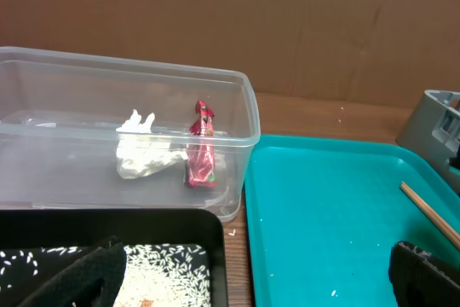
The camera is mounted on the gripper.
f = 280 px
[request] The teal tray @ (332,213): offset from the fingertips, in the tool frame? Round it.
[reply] You'd move 9 cm to the right, 14 cm down and 20 cm forward.
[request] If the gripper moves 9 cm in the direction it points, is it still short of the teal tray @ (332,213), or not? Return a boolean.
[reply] true
